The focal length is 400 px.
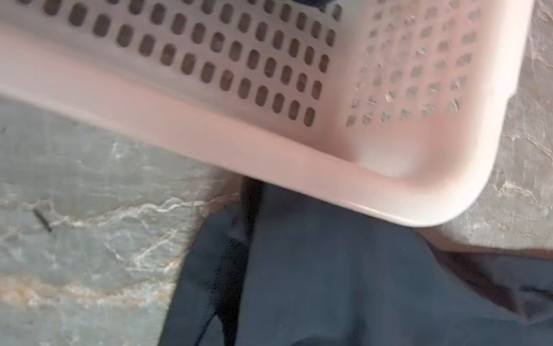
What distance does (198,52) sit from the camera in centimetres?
22.0

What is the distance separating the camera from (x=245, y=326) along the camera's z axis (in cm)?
21.4

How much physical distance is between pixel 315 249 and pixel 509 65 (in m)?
0.131

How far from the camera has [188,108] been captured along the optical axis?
0.387ft

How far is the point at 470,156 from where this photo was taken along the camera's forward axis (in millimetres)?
145

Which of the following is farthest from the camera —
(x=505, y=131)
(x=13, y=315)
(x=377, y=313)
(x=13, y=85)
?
(x=505, y=131)

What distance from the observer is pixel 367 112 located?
21.0cm

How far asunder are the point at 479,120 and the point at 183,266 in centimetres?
15.7

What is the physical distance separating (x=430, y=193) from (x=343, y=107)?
0.332 feet

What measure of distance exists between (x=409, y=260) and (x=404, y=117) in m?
0.096

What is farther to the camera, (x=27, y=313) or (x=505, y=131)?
(x=505, y=131)

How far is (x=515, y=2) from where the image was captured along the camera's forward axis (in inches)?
6.18

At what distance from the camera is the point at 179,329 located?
0.706 ft

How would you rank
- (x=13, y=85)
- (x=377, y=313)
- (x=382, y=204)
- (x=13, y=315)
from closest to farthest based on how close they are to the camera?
1. (x=13, y=85)
2. (x=382, y=204)
3. (x=13, y=315)
4. (x=377, y=313)

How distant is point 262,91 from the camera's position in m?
0.229

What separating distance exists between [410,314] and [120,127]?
0.203m

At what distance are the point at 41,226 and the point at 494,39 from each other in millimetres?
212

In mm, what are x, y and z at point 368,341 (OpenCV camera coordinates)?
(56, 96, 234)

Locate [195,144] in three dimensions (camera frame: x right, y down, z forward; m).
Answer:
(-0.020, -0.007, 0.119)

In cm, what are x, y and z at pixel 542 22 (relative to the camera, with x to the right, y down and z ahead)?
(22.7, -12.2, 30.5)

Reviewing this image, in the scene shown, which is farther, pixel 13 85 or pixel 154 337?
pixel 154 337

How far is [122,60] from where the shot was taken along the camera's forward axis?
0.212m
